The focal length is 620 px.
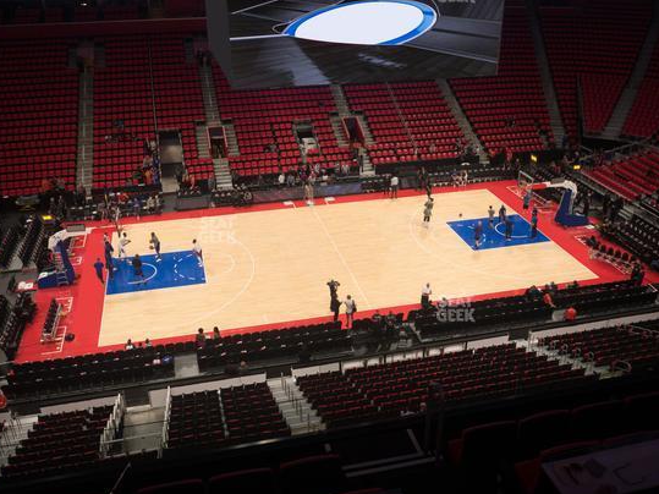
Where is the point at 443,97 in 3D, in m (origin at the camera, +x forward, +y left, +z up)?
(36.37, -6.70, 8.82)

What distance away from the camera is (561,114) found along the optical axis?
35444mm

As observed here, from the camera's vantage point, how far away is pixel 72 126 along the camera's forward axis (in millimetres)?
31369

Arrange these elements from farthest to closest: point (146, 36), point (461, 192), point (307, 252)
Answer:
point (146, 36) → point (461, 192) → point (307, 252)

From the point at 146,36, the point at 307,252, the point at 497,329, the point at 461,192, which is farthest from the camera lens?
the point at 146,36

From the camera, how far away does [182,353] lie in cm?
1736

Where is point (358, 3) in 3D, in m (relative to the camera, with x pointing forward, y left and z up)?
(19.68, -0.93, 7.74)

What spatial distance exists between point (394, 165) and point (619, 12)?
19.8 metres

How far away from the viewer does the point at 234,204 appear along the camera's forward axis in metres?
28.7

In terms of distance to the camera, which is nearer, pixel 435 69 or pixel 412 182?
pixel 435 69

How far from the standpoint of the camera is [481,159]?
3324cm

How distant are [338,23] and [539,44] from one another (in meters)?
23.9

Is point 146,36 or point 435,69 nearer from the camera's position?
point 435,69

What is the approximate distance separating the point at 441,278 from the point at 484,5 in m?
9.49

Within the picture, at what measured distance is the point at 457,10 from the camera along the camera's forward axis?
20.9 meters

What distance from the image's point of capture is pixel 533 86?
36888mm

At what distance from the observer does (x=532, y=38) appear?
1544 inches

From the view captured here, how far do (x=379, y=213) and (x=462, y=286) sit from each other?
7.43 metres

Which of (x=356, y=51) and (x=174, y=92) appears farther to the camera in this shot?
(x=174, y=92)

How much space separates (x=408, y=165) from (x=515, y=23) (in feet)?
48.8

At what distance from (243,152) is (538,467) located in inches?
1098

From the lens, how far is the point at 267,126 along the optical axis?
3337 centimetres

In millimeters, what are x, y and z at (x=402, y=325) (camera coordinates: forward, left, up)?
(18555, -2213, -2378)
